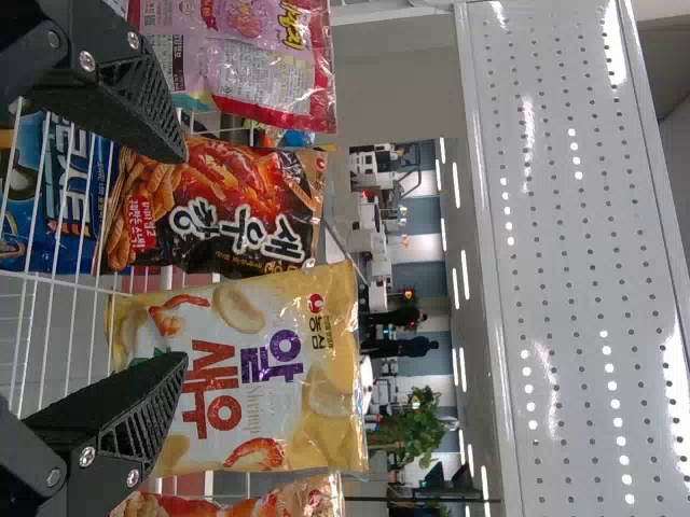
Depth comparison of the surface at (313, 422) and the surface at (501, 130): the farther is the surface at (501, 130).
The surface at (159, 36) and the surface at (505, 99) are 14.2 in apart.
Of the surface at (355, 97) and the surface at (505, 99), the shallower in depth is the surface at (505, 99).
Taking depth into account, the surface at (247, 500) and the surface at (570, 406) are 11.8 in apart.
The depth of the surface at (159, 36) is 16.2 in.
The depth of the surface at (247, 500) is 14.3 in.
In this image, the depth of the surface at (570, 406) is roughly 15.1 in.
